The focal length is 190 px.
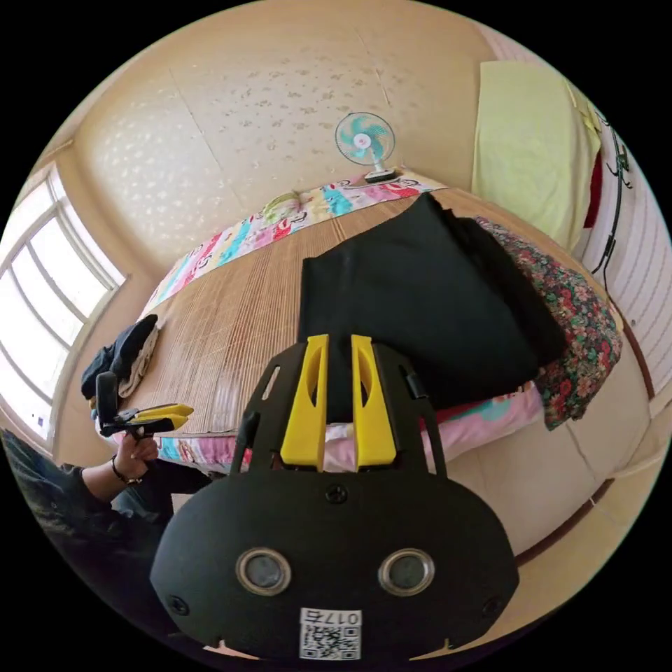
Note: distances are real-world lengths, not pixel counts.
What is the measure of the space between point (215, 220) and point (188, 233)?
1.032 feet

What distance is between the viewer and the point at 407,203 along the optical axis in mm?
639

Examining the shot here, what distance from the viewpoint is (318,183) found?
3.727 feet

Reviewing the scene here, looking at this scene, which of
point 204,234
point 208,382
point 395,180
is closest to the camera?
point 208,382

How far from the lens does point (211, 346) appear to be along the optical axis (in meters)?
0.469

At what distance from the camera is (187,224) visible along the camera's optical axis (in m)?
1.206

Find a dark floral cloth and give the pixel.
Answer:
(580, 328)

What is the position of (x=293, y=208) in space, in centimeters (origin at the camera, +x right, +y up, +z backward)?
(-24.5, 76.1, -95.4)

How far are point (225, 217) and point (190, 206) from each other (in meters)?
0.341

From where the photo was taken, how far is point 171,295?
2.951 feet

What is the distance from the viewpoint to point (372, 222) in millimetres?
601

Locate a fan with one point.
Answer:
[365, 144]

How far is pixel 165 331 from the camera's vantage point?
66.0 cm

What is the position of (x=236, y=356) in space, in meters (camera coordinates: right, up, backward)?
(-0.228, -0.034, -0.412)

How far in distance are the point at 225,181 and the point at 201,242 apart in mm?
603

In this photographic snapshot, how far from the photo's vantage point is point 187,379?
0.429m

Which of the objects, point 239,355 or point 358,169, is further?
point 358,169

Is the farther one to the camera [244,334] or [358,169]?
[358,169]

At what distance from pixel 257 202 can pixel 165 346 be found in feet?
4.066
